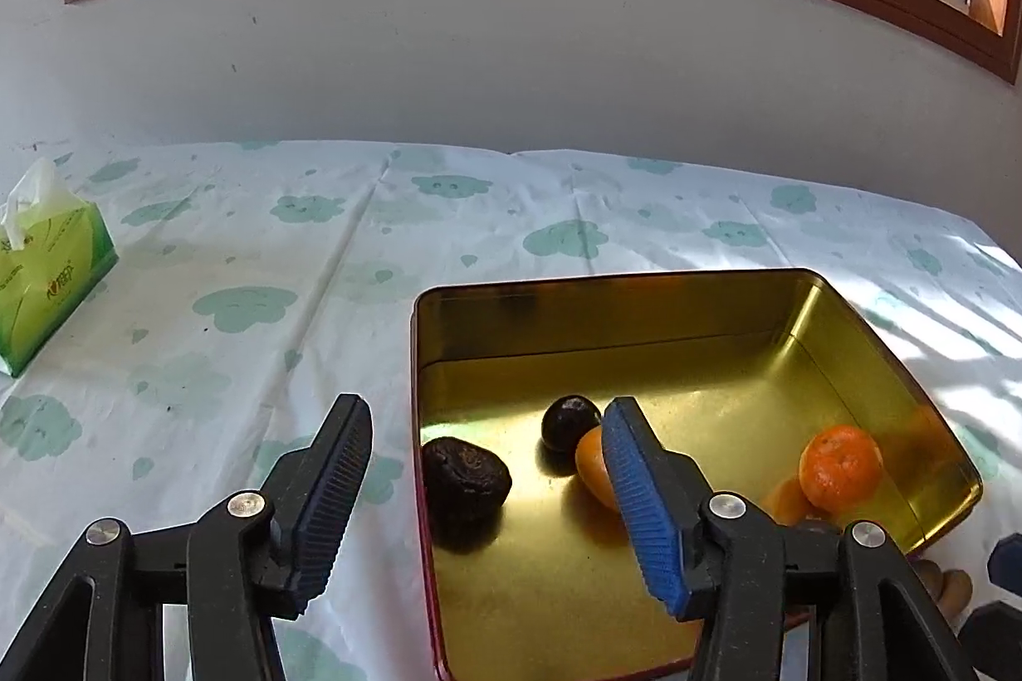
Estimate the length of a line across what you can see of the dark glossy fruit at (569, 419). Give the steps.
Physical size ~ 2.7 cm
Endpoints: (545, 444), (589, 400)
Size in pixels = sqrt((589 - 545)**2 + (444 - 400)**2) = 62 px
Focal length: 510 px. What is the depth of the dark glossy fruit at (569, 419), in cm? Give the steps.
Distance from the camera = focal length * physical size / size in pixels = 510 * 2.7 / 62 = 22.2 cm
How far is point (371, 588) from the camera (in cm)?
16.0
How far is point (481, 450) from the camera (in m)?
0.193
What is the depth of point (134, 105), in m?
0.621
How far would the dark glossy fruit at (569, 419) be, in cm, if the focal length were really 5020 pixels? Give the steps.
Distance from the camera = focal length * physical size / size in pixels = 5020 * 2.7 / 62 = 218.6 cm
